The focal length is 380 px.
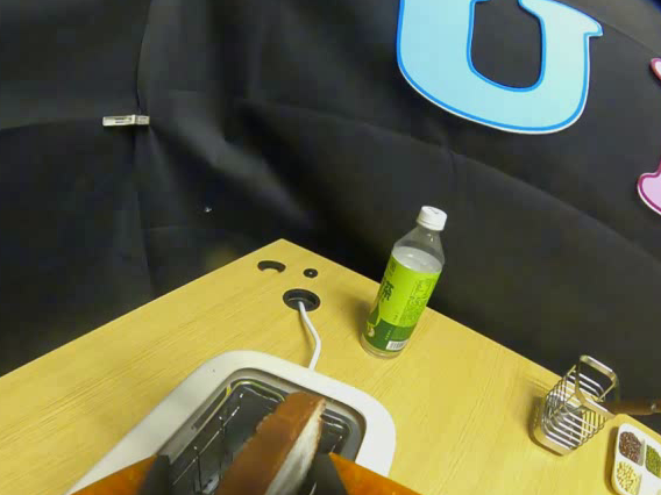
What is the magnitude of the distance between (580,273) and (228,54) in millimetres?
749

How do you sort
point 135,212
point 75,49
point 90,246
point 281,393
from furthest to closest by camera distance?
point 135,212
point 90,246
point 75,49
point 281,393

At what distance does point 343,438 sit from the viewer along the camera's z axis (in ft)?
0.555

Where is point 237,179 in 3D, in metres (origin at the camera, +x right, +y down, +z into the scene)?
(-0.177, -0.159, 0.735)

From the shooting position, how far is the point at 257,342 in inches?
17.67

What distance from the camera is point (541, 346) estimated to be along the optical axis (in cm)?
55.8

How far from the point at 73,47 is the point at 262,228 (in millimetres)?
557

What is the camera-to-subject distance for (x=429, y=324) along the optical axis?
0.575 metres

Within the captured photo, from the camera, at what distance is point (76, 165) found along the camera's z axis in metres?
0.562

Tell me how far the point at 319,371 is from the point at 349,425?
0.258m

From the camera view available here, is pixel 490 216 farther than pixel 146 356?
Yes

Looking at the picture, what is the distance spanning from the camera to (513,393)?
1.484ft

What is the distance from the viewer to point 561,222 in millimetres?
497

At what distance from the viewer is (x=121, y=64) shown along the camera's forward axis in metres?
0.563

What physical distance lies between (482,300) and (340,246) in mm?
274

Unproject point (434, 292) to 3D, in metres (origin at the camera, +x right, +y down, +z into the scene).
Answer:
(0.179, 0.081, 0.633)

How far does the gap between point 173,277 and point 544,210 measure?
0.754 m

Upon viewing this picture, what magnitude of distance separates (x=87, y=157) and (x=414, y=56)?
0.587 m

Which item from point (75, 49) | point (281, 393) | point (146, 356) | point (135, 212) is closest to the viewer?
point (281, 393)

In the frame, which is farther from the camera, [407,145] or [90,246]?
[90,246]

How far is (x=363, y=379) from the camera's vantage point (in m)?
0.424

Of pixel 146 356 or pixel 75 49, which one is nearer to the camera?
pixel 146 356

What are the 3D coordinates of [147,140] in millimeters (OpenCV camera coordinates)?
(-354, -267, 687)
